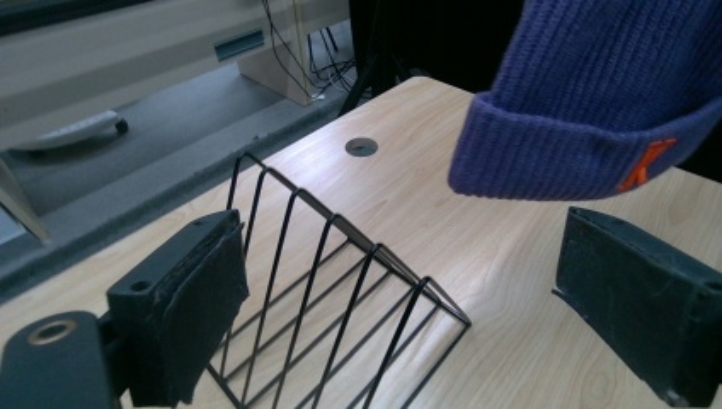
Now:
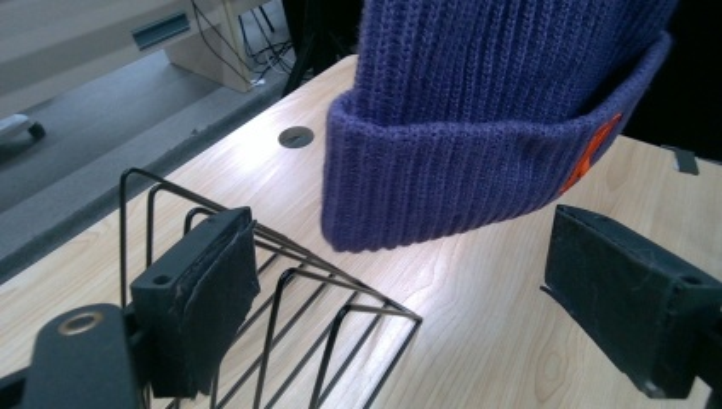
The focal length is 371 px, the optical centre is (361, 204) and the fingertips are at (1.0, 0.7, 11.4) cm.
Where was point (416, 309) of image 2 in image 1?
[466, 313]
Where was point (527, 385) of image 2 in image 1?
[572, 400]
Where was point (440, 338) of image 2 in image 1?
[487, 343]
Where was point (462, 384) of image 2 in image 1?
[506, 388]
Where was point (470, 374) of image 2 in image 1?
[515, 380]
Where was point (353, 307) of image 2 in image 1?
[408, 303]
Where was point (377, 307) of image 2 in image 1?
[429, 306]
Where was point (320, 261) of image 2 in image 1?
[384, 254]
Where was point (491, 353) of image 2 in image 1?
[537, 364]
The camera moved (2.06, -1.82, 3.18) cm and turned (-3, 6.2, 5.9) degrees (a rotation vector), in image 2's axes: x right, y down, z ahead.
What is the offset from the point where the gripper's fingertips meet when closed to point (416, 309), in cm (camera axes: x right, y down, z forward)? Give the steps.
Same point in image 1: (466, 313)
Lens distortion: small
With the camera's turn undone = (466, 313) rotated by (3, -6.2, -5.9) degrees = (432, 281)
Disparity in y = 281 - 309 = -28 px
Pixels from centre = 281 - 204 = 77 px
Depth = (focal length * move down - pixels from centre * move ahead) / disparity = (371 * (-1.82) - 77 * 3.18) / (-28) = (-675.22 - 244.86) / (-28) = -920.08 / (-28) = 32.9 cm
Right of the camera = (x - centre x) * depth / focal length = (416 - 361) * 32.9 / 371 = 4.9 cm
Down from the camera = (y - centre y) * depth / focal length = (309 - 204) * 32.9 / 371 = 9.3 cm
From the fingertips = (right, down, depth) - fingertips = (4.9, 9.3, 32.9) - (1.0, 0.7, 11.4) = (3.9, 8.6, 21.5) cm
Between the fingers? no
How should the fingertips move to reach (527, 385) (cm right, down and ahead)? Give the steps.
Same point in image 1: (572, 400)
Lens distortion: small
With the camera's turn undone = (572, 400) rotated by (3, -6.2, -5.9) degrees = (534, 347)
Disparity in y = 347 - 385 = -38 px
Pixels from centre = 347 - 204 = 143 px
Depth = (focal length * move down - pixels from centre * move ahead) / disparity = (371 * (-1.82) - 143 * 3.18) / (-38) = (-675.22 - 454.74) / (-38) = -1129.96 / (-38) = 29.7 cm
Right of the camera ≈ 13.4 cm
Down from the camera ≈ 14.7 cm
From the fingertips = (right, down, depth) - fingertips = (13.4, 14.7, 29.7) - (1.0, 0.7, 11.4) = (12.4, 14.0, 18.3) cm
Between the fingers? no
